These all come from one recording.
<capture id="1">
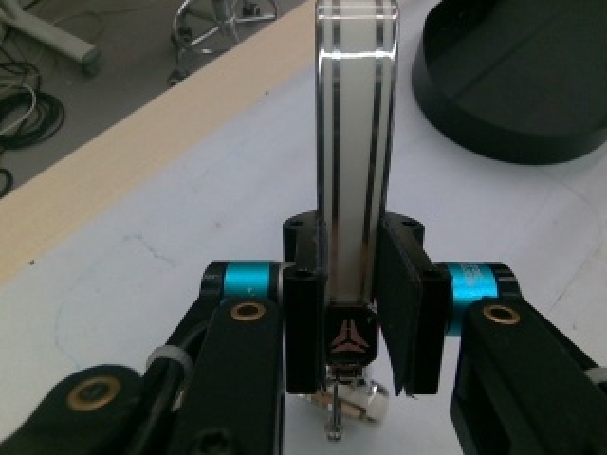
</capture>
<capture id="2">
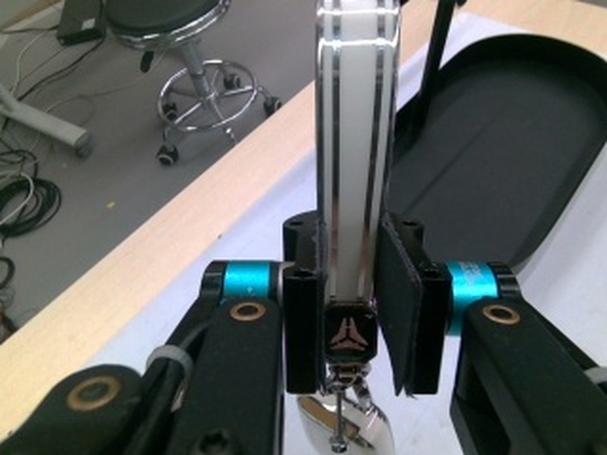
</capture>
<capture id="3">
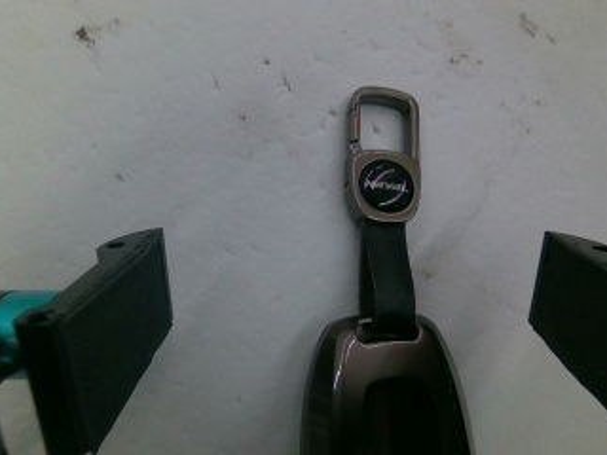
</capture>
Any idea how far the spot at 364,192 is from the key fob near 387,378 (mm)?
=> 48 millimetres
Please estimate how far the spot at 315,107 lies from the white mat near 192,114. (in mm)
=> 36 millimetres
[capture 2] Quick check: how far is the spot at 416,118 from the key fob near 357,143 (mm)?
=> 321 millimetres
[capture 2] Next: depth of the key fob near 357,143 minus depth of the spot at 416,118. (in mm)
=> -295 millimetres
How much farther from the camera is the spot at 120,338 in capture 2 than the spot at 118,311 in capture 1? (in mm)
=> 72 millimetres
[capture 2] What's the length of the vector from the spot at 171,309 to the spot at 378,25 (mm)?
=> 286 millimetres
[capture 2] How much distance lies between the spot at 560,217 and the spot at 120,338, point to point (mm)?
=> 340 millimetres
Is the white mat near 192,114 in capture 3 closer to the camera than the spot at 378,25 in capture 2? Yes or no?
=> no
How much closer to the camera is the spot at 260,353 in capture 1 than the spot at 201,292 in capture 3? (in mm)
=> 47 millimetres
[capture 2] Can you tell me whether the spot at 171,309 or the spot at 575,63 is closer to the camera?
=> the spot at 171,309
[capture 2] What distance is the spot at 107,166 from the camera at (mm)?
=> 1318 millimetres
